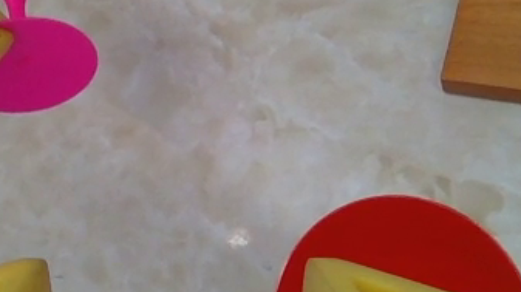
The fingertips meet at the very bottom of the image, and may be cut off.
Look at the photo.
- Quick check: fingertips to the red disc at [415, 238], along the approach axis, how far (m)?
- 0.097 metres
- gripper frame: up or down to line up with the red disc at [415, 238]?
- down
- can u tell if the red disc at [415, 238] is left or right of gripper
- right
